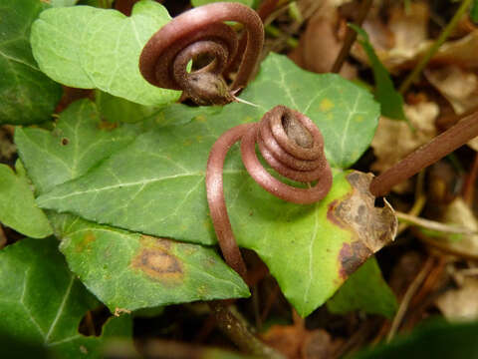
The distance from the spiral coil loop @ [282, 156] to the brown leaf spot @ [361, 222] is 0.8 inches.
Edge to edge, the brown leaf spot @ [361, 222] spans 0.4 inches.
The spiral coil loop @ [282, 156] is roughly 0.9 inches across.
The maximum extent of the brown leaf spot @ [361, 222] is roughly 0.6 inches.
